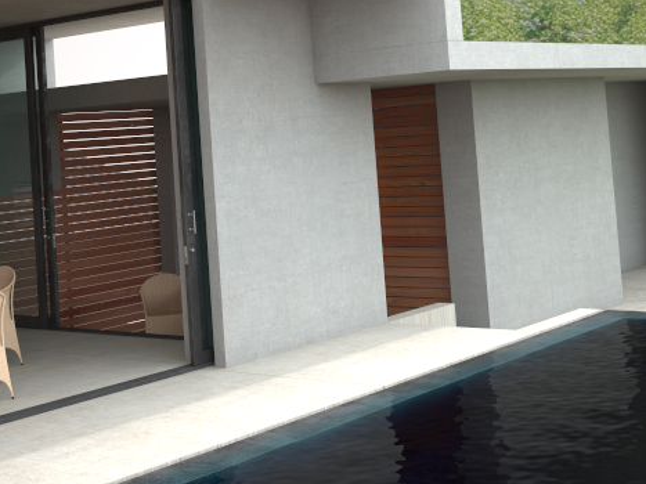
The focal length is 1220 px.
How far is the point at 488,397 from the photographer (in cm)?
875

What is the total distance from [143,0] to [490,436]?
5.83m

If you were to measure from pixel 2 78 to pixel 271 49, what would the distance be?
3862mm

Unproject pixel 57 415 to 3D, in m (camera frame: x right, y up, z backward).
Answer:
(-1.91, -1.23, -9.09)

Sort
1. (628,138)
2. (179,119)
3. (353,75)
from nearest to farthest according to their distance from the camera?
(179,119)
(353,75)
(628,138)

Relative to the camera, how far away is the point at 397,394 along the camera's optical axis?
9.01m

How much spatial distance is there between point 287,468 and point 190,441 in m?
0.98

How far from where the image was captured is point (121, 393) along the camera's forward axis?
31.8 feet

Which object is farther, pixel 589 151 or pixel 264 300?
pixel 589 151

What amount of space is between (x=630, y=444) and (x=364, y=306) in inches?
190

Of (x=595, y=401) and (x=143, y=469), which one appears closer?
(x=143, y=469)

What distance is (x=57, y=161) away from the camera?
1504 cm

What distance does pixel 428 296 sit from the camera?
1445 cm

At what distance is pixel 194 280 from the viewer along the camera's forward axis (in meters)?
10.4

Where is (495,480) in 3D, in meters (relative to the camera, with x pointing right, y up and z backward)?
(0.92, -1.25, -6.79)

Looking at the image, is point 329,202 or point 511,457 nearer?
point 511,457

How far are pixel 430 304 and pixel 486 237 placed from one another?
3.58 feet

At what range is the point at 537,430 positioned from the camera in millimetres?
7754

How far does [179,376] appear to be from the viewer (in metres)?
10.2

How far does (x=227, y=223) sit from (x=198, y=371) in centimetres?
123

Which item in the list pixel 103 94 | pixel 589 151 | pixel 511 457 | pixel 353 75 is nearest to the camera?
pixel 511 457

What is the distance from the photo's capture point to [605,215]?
627 inches

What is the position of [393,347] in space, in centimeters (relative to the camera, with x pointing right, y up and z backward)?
(61, -89, -1082)
